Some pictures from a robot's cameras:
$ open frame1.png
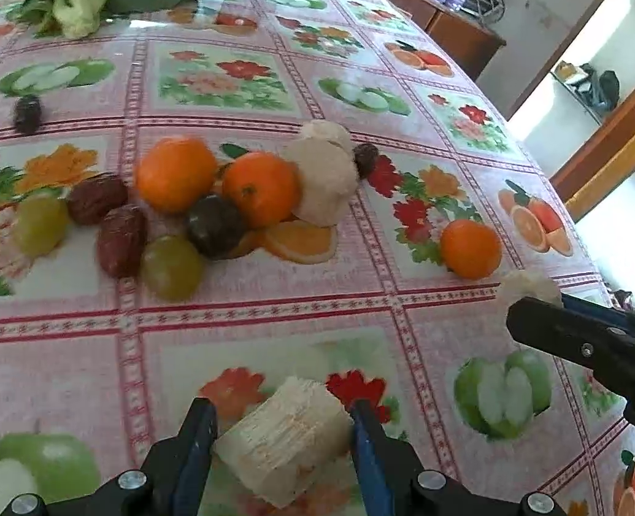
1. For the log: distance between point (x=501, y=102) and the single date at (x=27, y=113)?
About 1547 mm
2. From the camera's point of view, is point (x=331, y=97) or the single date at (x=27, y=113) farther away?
Point (x=331, y=97)
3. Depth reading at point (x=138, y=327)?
About 128 mm
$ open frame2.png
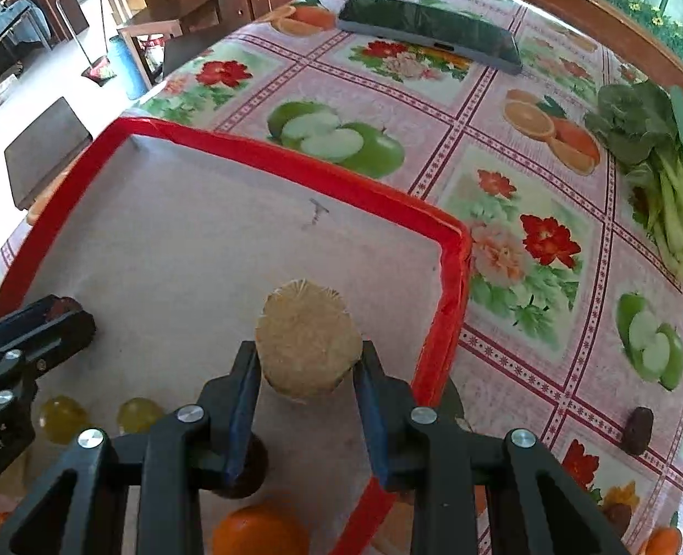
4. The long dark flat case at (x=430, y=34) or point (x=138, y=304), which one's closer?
Point (x=138, y=304)
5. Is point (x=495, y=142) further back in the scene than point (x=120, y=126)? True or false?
True
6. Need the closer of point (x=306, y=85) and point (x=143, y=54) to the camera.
Point (x=306, y=85)
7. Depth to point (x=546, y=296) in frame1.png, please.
About 141 mm
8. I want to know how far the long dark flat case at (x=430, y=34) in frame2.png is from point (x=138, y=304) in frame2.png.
About 288 mm
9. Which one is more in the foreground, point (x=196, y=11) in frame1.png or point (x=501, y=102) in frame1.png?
Point (x=196, y=11) in frame1.png
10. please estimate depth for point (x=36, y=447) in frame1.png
About 88 mm
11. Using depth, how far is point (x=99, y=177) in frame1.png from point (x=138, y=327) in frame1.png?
About 68 mm
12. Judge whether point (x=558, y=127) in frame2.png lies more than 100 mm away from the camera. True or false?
True
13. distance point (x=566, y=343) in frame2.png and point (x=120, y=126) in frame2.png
About 269 mm
